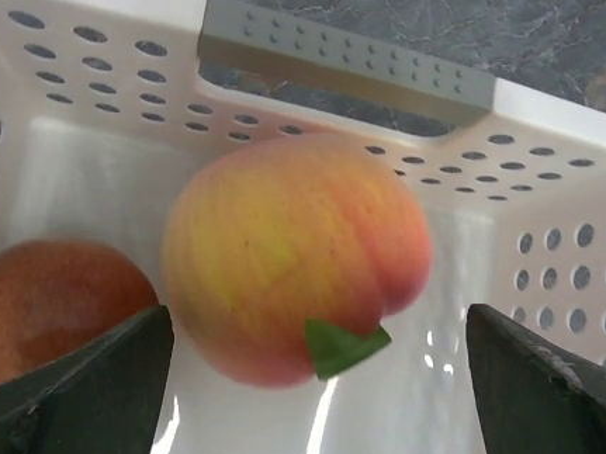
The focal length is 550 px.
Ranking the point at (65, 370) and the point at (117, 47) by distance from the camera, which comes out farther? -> the point at (117, 47)
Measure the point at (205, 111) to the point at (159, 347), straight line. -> around 0.077 m
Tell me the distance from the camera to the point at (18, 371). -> around 0.140 m
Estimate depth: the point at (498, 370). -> around 0.118 m
